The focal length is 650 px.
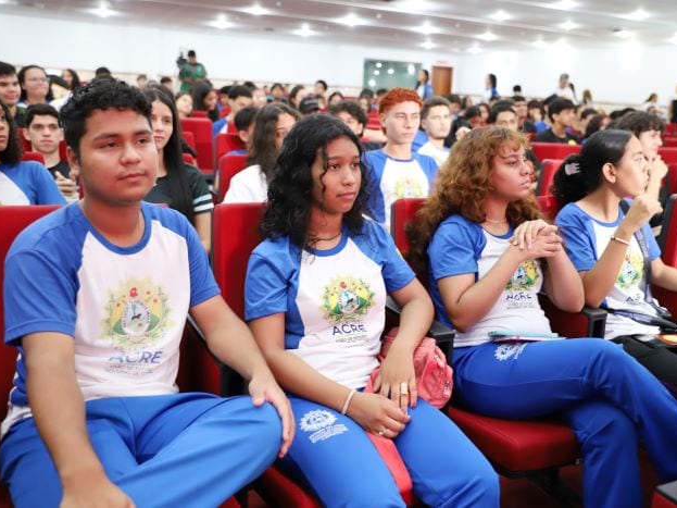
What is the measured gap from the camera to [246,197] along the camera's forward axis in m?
2.74

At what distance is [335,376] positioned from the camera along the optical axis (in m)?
1.56

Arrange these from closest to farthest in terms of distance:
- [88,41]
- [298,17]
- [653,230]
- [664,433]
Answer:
[664,433], [653,230], [298,17], [88,41]

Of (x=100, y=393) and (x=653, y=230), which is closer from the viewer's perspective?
(x=100, y=393)

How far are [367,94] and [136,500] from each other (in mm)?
11718

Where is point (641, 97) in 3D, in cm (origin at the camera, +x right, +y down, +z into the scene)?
(867, -448, 1857)

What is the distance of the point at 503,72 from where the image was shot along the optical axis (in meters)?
23.0

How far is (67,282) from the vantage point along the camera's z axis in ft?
4.12

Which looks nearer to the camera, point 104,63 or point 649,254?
point 649,254

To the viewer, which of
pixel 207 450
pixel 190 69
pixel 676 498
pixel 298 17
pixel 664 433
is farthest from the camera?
pixel 298 17

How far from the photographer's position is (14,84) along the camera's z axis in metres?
4.28

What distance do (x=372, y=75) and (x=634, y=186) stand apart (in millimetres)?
22333

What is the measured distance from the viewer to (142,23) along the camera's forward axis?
1881 cm

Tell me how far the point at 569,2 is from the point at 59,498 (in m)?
12.8

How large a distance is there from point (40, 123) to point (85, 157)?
2246 millimetres

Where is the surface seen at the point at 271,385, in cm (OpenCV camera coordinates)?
(-14, 27, 134)

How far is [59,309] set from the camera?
1214 mm

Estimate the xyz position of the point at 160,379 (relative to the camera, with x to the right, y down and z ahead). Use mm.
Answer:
(-382, 268, 1411)

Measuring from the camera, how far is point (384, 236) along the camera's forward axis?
5.84 feet

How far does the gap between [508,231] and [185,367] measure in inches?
38.9

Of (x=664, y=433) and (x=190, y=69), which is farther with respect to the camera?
(x=190, y=69)

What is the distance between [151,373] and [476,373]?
82cm

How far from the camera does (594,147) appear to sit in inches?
83.0
